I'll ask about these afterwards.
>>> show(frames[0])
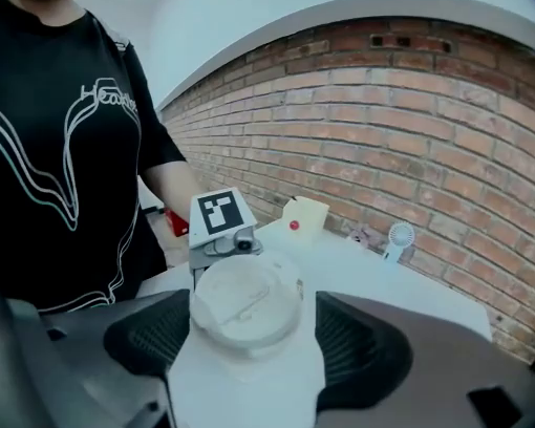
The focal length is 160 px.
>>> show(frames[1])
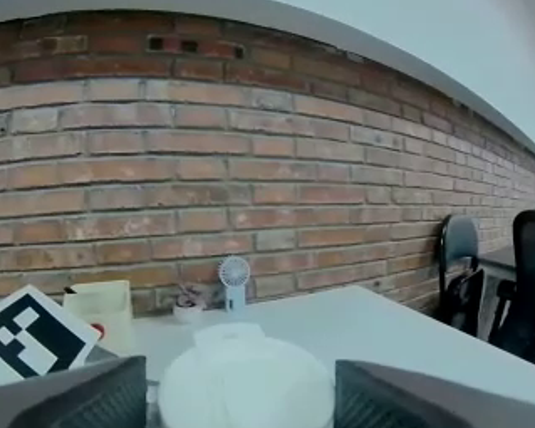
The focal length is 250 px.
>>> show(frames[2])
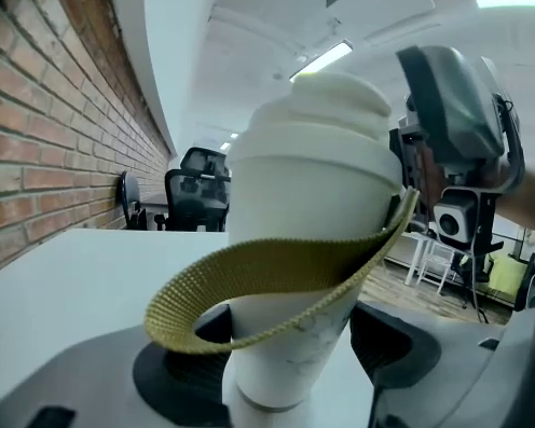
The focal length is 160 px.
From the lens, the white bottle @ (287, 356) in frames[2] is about 0.055m away.
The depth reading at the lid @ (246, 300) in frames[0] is 0.090m.
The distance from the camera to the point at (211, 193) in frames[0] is 0.206m.
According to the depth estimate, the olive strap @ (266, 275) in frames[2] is 0.052m from the camera.
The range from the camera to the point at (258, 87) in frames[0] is 0.572m.
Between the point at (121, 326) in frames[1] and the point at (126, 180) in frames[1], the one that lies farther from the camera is the point at (126, 180) in frames[1].
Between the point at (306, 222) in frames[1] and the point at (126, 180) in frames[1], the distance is 0.437m.
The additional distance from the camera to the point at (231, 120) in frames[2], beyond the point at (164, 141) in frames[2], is 1.121m.
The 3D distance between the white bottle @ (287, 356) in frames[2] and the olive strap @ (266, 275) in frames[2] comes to 0.042m.
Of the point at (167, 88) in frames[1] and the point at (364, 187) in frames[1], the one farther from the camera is the point at (364, 187) in frames[1].
